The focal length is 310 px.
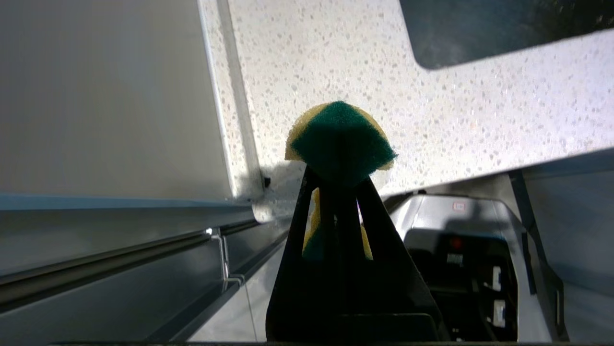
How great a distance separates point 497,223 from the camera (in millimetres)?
848

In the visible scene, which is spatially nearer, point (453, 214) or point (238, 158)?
point (238, 158)

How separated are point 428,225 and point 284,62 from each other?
2.370ft

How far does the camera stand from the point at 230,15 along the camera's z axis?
0.29 meters

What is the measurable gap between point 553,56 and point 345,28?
0.18 metres

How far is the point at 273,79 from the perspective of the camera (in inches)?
11.31

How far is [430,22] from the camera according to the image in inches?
11.26

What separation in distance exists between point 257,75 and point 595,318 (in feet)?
3.43

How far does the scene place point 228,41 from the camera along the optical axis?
26.2cm

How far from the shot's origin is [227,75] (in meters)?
0.25

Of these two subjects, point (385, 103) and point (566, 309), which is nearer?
point (385, 103)

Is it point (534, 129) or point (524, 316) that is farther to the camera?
point (524, 316)

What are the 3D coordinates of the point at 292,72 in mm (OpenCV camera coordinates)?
(-14, -97, 287)

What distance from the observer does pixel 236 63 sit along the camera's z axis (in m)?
0.28

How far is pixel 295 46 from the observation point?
11.39 inches

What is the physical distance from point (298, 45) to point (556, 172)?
0.88 meters

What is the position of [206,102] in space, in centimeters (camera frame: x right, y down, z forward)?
(-7.4, -5.5, 22.7)

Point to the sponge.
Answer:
(340, 139)
